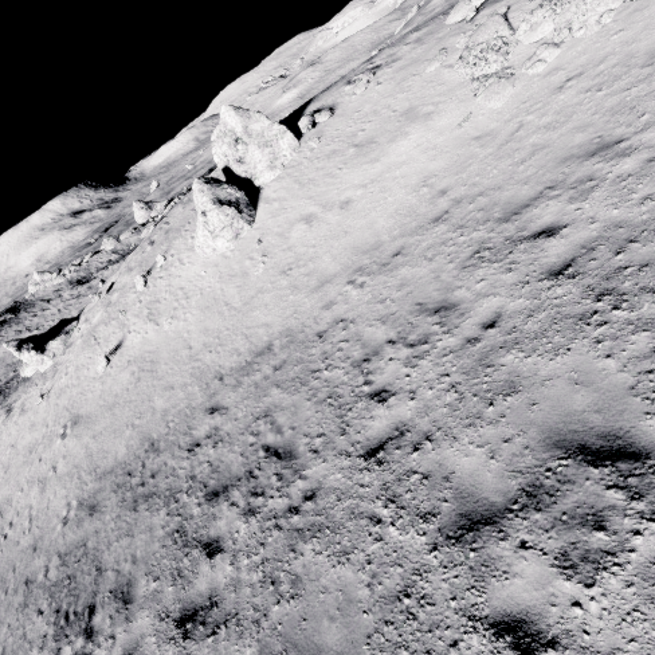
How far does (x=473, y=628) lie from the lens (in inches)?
180

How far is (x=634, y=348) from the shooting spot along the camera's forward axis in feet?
16.1

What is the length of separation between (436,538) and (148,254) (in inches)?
820

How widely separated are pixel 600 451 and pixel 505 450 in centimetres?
114

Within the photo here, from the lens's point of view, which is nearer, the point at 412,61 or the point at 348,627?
the point at 348,627

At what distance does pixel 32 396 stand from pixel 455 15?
27.2 m

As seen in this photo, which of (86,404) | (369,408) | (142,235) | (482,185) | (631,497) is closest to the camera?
(631,497)

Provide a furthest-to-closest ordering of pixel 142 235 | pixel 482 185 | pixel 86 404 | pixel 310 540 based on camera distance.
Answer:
1. pixel 142 235
2. pixel 86 404
3. pixel 482 185
4. pixel 310 540

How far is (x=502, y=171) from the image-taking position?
367 inches

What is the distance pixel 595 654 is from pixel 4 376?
137 feet

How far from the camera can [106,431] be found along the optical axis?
15.0 m

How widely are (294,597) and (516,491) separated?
11.6 feet

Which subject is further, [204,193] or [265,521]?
[204,193]

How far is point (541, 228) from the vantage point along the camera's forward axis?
7358mm

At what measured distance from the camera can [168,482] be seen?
11.0 m

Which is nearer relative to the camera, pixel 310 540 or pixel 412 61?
pixel 310 540

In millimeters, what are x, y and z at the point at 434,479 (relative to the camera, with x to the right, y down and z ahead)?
(1481, 2053, 5993)

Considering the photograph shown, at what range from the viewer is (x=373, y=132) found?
14956 millimetres

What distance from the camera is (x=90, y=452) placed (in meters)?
14.7

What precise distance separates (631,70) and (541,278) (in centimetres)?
532

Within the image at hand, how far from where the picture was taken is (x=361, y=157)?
14.7m

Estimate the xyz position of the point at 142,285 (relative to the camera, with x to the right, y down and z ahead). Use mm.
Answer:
(-8220, -2013, 20017)

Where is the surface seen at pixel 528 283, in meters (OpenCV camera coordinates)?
(3.35, -0.74, 6.85)
